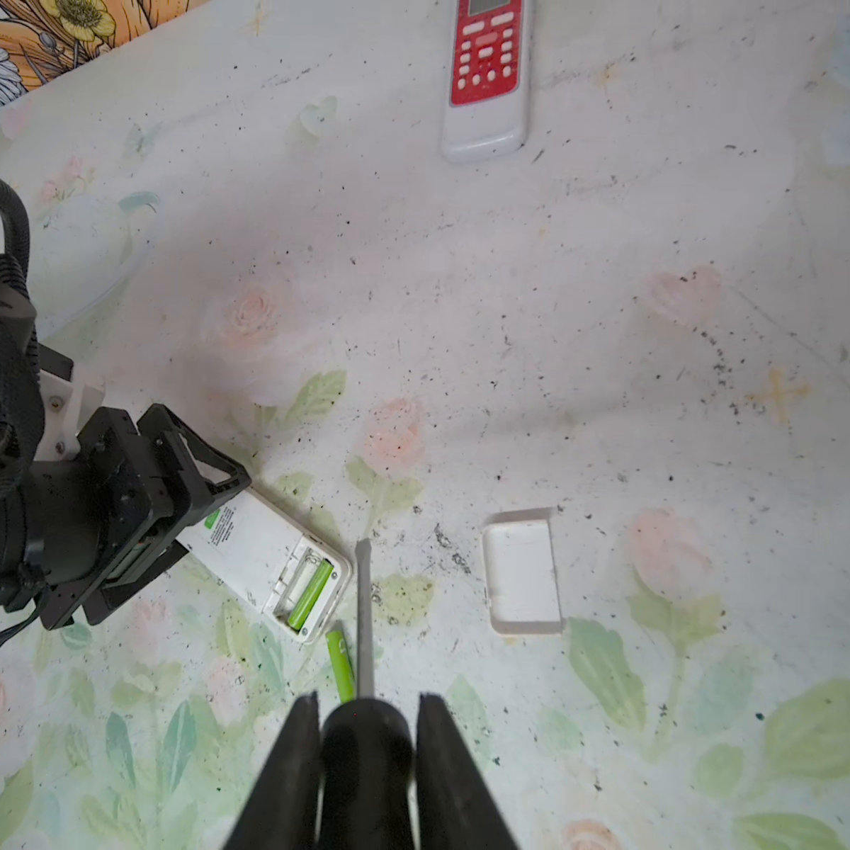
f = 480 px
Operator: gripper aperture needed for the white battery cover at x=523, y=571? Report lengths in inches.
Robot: 1.4 inches
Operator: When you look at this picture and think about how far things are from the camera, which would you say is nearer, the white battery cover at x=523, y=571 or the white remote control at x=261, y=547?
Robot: the white battery cover
